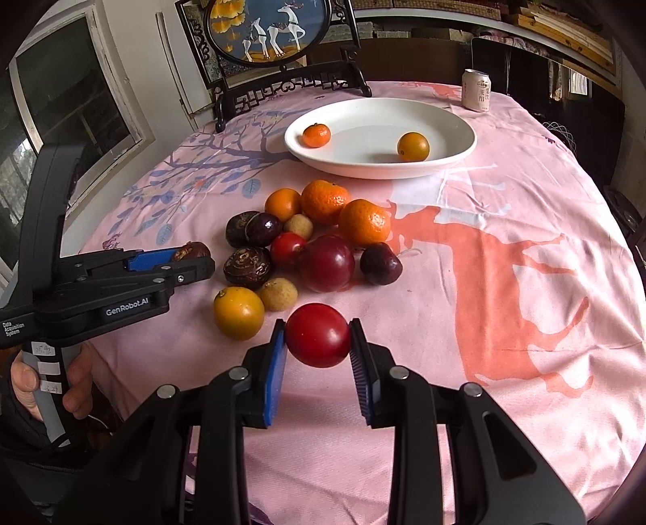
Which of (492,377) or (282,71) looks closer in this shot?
(492,377)

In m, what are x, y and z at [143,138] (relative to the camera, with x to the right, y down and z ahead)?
(-1.026, -0.729, 1.042)

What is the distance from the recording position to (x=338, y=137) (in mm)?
324

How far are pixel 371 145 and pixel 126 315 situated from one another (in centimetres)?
31.8

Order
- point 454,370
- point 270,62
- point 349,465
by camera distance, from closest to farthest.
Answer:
point 349,465 → point 454,370 → point 270,62

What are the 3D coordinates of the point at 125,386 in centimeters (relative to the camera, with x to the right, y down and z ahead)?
(-17.1, 10.8, 14.8)

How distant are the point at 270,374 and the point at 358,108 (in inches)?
16.63

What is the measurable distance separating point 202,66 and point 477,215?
26.69 inches

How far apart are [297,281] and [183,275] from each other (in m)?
0.087

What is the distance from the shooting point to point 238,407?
0.213 feet

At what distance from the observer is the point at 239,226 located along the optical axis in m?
0.218

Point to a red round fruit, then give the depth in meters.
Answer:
(318,335), 0.103 meters

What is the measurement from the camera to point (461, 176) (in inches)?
9.30

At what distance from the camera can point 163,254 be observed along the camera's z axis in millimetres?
187

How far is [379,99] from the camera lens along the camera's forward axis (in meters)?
0.355

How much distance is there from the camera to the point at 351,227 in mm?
179

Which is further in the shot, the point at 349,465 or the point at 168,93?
the point at 168,93

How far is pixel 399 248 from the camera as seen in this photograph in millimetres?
192
